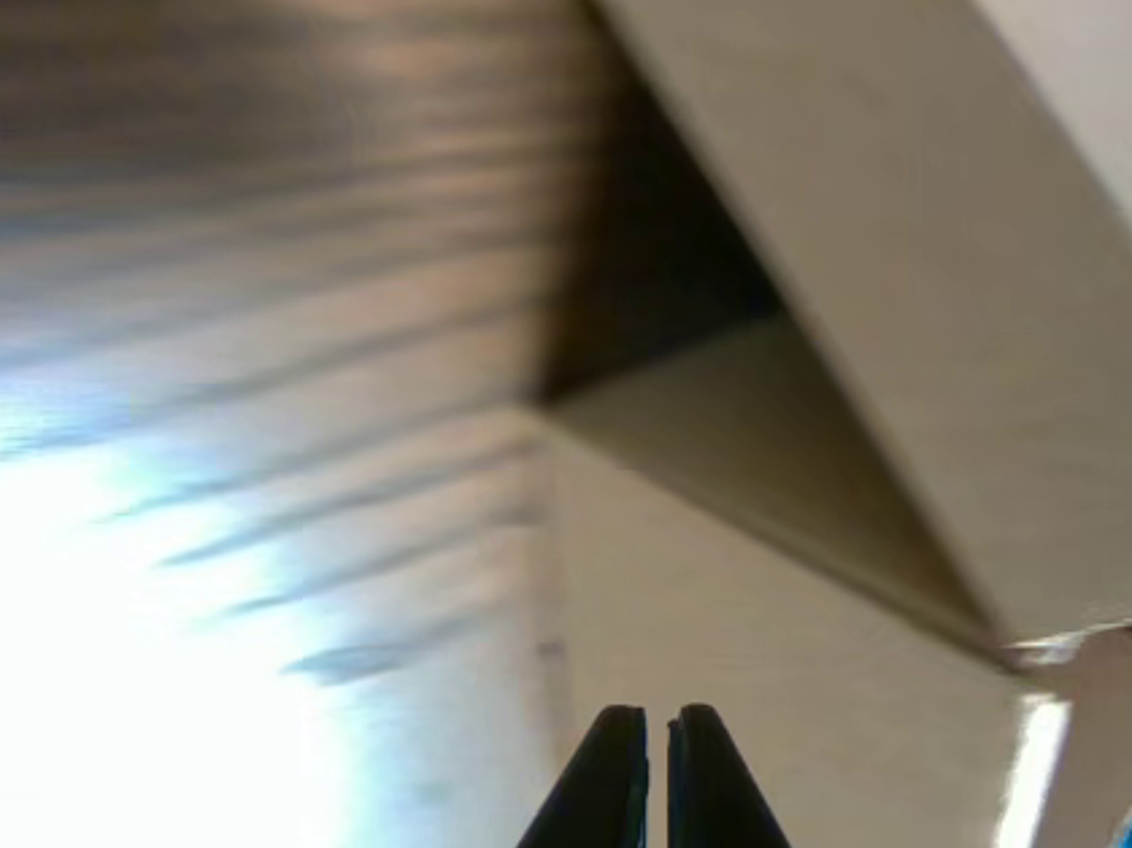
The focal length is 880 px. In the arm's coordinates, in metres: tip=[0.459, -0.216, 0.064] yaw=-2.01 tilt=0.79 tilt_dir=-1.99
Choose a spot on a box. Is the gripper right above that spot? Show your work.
Box: pixel (765, 598)
Where the gripper would land: (326, 506)
Gap right in the picture ~ 0.048 m
Gap up in the picture ~ -0.015 m
Picture right, in the arm's axes = (cos(yaw), sin(yaw)) = (cos(-2.01), sin(-2.01)) = (-0.425, -0.905)
Picture up, in the arm's axes = (-sin(yaw), cos(yaw)) = (0.905, -0.425)
Move = gap right * picture right + gap up * picture up = 0.048 * (-0.425, -0.905) + (-0.015) * (0.905, -0.425) = (-0.034, -0.037) m
New position = tip + move = (0.459, -0.216) + (-0.034, -0.037) = (0.425, -0.253) m
Distance to move = sqrt((-0.034)**2 + (-0.037)**2) = 0.050 m
Lined up (within 0.02 m)? 0.050 >= 0.02, so no
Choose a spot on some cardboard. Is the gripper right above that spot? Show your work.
Cardboard: pixel (1046, 212)
Where the gripper would land: (326, 506)
Gap right in the picture ~ 0.059 m
Gap up in the picture ~ 0.051 m
Picture right, in the arm's axes = (cos(yaw), sin(yaw)) = (cos(-2.01), sin(-2.01)) = (-0.425, -0.905)
Picture up, in the arm's axes = (-sin(yaw), cos(yaw)) = (0.905, -0.425)
Move = gap right * picture right + gap up * picture up = 0.059 * (-0.425, -0.905) + 0.051 * (0.905, -0.425) = (0.021, -0.075) m
New position = tip + move = (0.459, -0.216) + (0.021, -0.075) = (0.480, -0.291) m
Distance to move = sqrt(0.021**2 + (-0.075)**2) = 0.078 m
Lined up (within 0.02 m)? 0.078 >= 0.02, so no
